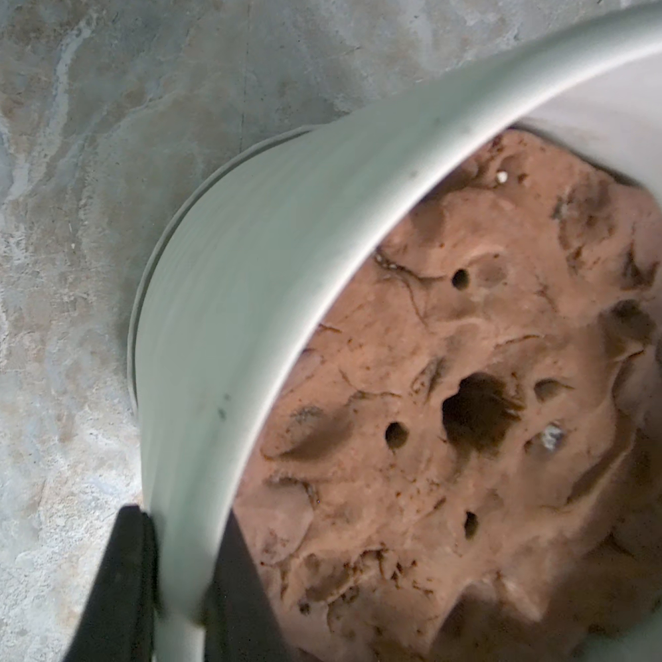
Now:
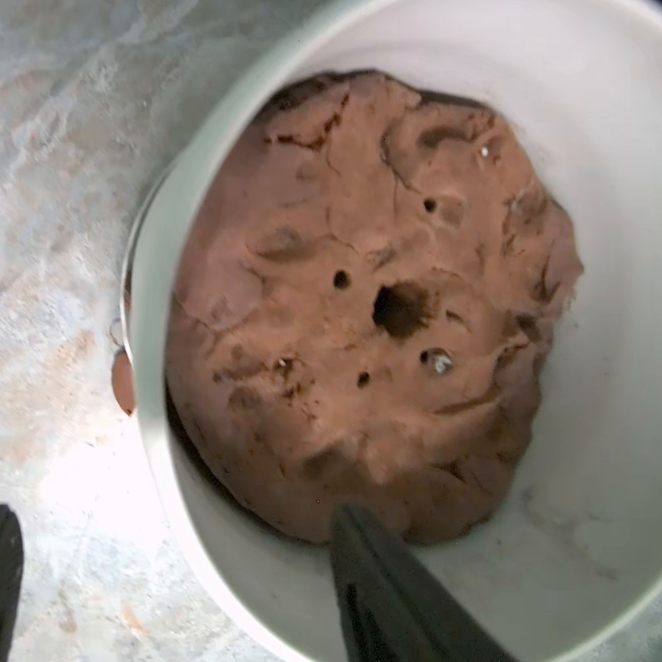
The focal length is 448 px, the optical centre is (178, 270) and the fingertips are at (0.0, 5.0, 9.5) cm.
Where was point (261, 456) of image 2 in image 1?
[390, 653]
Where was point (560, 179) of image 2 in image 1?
[614, 151]
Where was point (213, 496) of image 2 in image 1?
out of view
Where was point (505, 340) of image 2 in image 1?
[614, 362]
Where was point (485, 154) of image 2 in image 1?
[504, 180]
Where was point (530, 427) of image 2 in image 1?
out of view
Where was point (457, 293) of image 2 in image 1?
[538, 358]
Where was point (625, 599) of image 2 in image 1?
out of view
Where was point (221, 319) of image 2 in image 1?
[278, 551]
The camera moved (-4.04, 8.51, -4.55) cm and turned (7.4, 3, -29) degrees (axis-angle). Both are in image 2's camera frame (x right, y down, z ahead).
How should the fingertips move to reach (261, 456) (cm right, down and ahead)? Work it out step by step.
Match in image 1: (390, 653)
Lens distortion: small
Corrected for the turn = (390, 653) rotated by (-7.4, -3, 29) degrees = (138, 819)
Parallax in y = 819 - 456 = 363 px
Pixels from centre = 819 - 270 = 549 px
Depth = (focal length * move down - pixels from centre * move ahead) / parallax = (448 * 8.51 - 549 * (-4.55)) / 363 = (3812.48 - (-2497.95)) / 363 = 6310.43 / 363 = 17.4 cm
Right of the camera: about 3.2 cm
Down from the camera: about 6.8 cm
Offset = (right, down, depth) - fingertips = (3.2, 6.8, 17.4) - (0.0, 5.0, 9.5) = (3.2, 1.8, 7.9) cm
Between the fingers? no
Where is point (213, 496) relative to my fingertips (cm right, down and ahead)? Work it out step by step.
Match in image 1: out of view, so can't triangulate
Estimated depth: about 17.2 cm
Right of the camera: about 1.4 cm
Down from the camera: about 8.1 cm
Offset = (right, down, depth) - fingertips = (1.4, 8.1, 17.2) - (0.0, 5.0, 9.5) = (1.4, 3.1, 7.7) cm
Between the fingers? no
